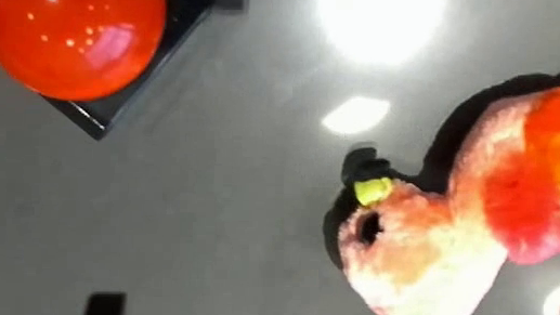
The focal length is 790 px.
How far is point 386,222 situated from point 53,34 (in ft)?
0.672

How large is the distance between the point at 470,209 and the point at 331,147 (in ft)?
0.299

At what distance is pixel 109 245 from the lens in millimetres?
494

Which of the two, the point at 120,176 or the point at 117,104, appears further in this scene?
the point at 120,176

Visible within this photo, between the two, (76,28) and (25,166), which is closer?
(76,28)

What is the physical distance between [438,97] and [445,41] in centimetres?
3.2

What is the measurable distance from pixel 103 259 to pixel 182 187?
0.071 metres

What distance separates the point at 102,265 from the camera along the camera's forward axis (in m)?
0.498

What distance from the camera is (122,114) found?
0.464 metres

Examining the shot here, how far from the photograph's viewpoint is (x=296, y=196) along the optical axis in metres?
0.492

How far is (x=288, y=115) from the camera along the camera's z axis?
0.477 metres

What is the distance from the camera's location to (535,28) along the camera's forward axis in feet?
1.546

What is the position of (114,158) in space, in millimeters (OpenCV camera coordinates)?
(-101, 1, 479)

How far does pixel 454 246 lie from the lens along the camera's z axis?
1.425ft

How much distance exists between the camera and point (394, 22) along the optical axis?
466 mm

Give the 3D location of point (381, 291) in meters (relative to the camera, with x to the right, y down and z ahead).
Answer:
(0.056, 0.075, 0.445)

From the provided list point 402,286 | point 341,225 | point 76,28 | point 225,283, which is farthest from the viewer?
point 225,283

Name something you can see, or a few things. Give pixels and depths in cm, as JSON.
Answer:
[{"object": "pink-orange plush bird", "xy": [511, 200], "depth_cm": 42.6}, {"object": "button", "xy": [70, 0], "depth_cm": 34.0}]
